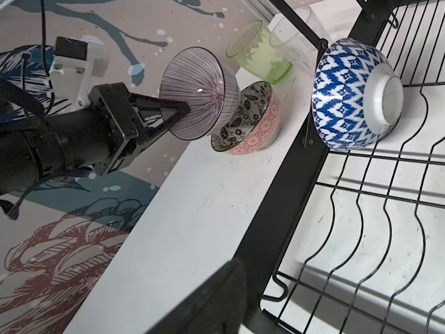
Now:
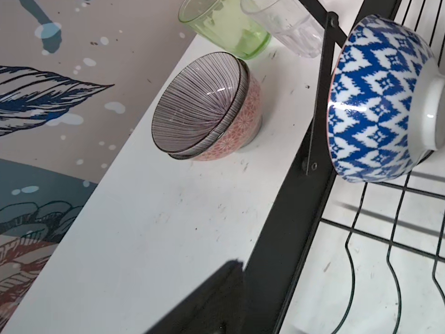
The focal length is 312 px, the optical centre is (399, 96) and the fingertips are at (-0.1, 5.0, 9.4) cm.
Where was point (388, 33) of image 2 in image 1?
[352, 47]
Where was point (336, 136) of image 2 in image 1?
[317, 111]
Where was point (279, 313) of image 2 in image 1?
[282, 249]
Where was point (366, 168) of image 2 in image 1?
[338, 133]
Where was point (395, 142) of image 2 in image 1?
[355, 114]
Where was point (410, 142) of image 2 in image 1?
[366, 115]
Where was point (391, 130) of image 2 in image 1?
[351, 106]
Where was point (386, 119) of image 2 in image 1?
[347, 98]
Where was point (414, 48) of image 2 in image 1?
[369, 56]
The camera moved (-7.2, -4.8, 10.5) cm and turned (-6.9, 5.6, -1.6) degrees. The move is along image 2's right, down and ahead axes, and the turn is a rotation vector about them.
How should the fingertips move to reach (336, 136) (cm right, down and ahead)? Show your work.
Same point in image 1: (317, 111)
Lens distortion: small
With the camera's turn undone = (317, 111) rotated by (6.9, -5.6, 1.6) degrees = (283, 70)
Disparity in y = 70 − 136 = -66 px
Pixels from centre = 70 − 96 = -26 px
Depth = (focal length × move down − pixels from centre × move ahead) / disparity = (312 × (-4.8) − (-26) × 10.5) / (-66) = (-1497.6 − (-273)) / (-66) = -1224.6 / (-66) = 18.6 cm
Right of the camera ≈ -3.8 cm
Down from the camera ≈ 2.2 cm
From the fingertips = (right, down, depth) − fingertips = (-3.8, 2.2, 18.6) − (-0.1, 5.0, 9.4) = (-3.7, -2.8, 9.2) cm
If I closed now, would that point be between the fingertips? no
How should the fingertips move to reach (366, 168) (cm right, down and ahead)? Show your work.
Same point in image 1: (338, 133)
Lens distortion: small
With the camera's turn undone = (338, 133) rotated by (6.9, -5.6, 1.6) degrees = (306, 93)
Disparity in y = 93 − 168 = -75 px
Pixels from centre = 93 − 96 = -3 px
Depth = (focal length × move down − pixels from centre × move ahead) / disparity = (312 × (-4.8) − (-3) × 10.5) / (-75) = (-1497.6 − (-31.5)) / (-75) = -1466.1 / (-75) = 19.5 cm
Right of the camera ≈ -2.1 cm
Down from the camera ≈ 4.2 cm
From the fingertips = (right, down, depth) − fingertips = (-2.1, 4.2, 19.5) − (-0.1, 5.0, 9.4) = (-2.0, -0.8, 10.1) cm
If I closed now, would that point be between the fingertips? no
